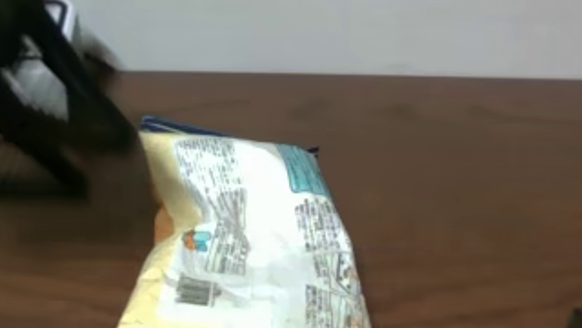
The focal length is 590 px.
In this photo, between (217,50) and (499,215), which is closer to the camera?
(499,215)

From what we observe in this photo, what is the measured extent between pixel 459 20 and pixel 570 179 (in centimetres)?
20.6

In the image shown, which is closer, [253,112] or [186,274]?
[186,274]

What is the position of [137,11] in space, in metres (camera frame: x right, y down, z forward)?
(-0.155, -0.153, 0.581)

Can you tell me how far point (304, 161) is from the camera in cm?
37.1

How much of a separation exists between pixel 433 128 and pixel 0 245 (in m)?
0.350

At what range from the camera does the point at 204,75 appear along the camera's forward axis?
0.601 meters

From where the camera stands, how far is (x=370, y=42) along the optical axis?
59.5 cm

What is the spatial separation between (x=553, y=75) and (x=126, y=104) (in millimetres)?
425

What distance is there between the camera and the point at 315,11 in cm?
57.9

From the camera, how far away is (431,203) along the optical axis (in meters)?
0.418

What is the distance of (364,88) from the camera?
1.903 feet

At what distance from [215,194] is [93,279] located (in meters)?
0.089

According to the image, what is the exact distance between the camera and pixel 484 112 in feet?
1.776

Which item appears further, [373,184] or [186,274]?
[373,184]

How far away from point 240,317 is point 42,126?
0.385 ft

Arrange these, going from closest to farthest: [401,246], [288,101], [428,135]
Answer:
1. [401,246]
2. [428,135]
3. [288,101]

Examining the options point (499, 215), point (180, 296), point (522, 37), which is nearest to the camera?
point (180, 296)

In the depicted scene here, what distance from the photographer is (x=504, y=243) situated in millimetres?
383

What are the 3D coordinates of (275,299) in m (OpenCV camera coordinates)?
(-0.008, 0.061, 0.268)

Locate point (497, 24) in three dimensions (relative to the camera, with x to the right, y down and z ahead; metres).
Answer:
(0.198, -0.135, 0.584)

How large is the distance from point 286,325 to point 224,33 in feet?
1.301

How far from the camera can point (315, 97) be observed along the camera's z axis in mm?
562
